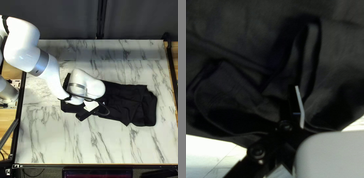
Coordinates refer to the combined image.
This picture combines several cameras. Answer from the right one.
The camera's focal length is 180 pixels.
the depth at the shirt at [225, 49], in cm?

Roughly 12.7 cm

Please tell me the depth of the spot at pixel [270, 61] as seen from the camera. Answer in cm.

Roughly 14.4 cm

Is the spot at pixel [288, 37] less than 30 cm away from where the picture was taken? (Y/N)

Y

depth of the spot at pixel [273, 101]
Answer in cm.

Roughly 16.8 cm

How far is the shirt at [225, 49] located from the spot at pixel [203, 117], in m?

Roughly 0.075 m

